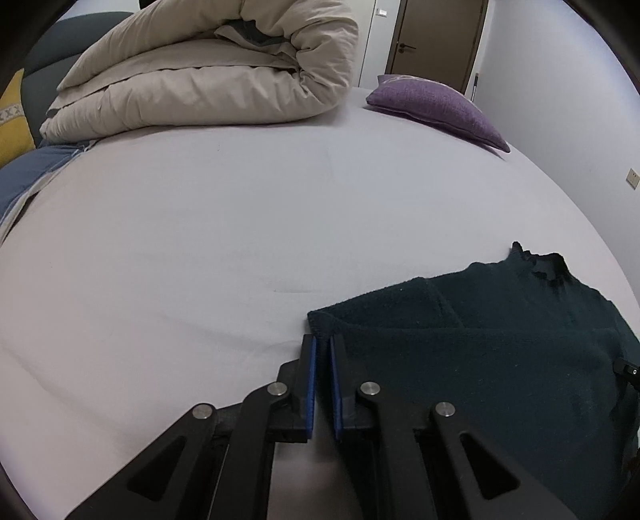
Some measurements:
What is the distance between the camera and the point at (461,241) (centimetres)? 20
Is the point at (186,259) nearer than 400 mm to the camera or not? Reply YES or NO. YES
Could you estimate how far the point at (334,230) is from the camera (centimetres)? 18
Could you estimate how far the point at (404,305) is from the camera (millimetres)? 136
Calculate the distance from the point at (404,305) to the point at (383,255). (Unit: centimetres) 5
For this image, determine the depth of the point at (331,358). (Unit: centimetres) 10
